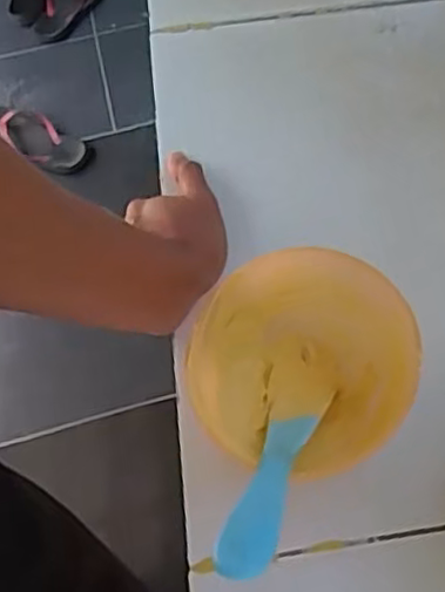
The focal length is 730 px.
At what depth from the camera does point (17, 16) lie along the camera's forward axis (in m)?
1.653

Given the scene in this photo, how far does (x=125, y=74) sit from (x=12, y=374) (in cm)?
66.1

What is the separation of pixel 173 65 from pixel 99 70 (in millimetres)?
1095

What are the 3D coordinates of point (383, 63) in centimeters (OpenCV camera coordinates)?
(12.9, -18.6, 55.9)

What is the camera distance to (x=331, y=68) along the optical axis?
55.7 centimetres

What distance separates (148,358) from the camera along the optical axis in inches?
57.33

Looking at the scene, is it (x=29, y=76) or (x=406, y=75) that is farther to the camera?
(x=29, y=76)

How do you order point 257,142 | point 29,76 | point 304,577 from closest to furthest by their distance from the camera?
point 304,577
point 257,142
point 29,76

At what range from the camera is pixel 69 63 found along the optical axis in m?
1.616

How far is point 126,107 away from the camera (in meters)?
1.533

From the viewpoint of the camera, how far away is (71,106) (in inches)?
61.50

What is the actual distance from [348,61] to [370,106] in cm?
4.4

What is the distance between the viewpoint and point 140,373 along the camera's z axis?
1.451 m

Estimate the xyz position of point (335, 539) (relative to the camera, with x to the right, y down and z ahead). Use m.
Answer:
(0.064, 0.132, 0.436)

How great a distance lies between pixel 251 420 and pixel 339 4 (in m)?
0.364

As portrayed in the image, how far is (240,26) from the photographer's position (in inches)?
22.93

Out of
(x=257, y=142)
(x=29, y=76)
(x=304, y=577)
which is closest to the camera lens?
(x=304, y=577)

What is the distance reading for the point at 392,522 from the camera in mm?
438

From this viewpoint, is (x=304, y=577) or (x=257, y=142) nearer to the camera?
(x=304, y=577)

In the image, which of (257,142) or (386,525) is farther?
(257,142)

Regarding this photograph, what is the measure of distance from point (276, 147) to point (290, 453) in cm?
25.3

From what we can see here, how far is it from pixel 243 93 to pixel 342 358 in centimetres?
22.3

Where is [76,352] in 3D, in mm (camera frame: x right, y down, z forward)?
(-274, 97, 1461)
